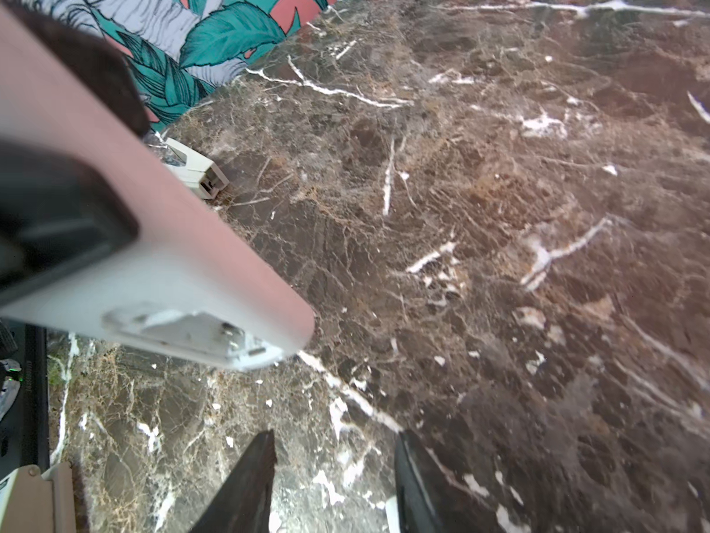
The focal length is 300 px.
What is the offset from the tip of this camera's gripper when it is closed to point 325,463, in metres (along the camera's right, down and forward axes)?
(-0.009, 0.055, 0.079)

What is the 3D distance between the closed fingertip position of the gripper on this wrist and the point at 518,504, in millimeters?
116

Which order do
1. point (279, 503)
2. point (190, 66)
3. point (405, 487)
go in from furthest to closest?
point (190, 66) > point (279, 503) > point (405, 487)

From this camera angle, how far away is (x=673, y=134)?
0.229 metres

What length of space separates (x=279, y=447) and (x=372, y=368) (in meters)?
0.075

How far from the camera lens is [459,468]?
0.519ft

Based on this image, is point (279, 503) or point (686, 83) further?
point (686, 83)

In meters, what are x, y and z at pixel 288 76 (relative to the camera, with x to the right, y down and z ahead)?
(-0.092, -0.240, 0.406)

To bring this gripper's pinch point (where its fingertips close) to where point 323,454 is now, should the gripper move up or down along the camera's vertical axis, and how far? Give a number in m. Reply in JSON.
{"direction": "down", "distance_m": 0.051}

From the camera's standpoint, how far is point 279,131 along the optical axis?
34.8 cm

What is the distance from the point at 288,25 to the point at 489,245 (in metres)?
0.515

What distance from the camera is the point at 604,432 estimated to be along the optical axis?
0.507 feet

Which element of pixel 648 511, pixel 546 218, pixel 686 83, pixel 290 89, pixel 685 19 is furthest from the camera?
pixel 290 89

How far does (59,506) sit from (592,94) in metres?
0.494

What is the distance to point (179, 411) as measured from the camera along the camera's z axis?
206mm

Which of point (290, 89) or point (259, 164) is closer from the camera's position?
point (259, 164)

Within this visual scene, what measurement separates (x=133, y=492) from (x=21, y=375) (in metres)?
0.171

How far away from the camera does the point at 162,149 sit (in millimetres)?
395

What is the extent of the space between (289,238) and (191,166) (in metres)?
0.143

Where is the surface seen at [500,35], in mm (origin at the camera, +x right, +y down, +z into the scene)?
(150, -225, 333)

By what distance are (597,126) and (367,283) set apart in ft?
0.686

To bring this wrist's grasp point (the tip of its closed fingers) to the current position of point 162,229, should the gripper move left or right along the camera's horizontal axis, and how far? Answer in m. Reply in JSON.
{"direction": "left", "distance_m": 0.026}

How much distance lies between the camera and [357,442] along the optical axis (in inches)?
6.84

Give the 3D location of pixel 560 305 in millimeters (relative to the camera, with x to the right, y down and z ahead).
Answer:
(122, 22, 188)

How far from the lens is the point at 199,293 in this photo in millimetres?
69

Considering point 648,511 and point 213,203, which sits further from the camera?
point 213,203

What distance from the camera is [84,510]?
0.610 feet
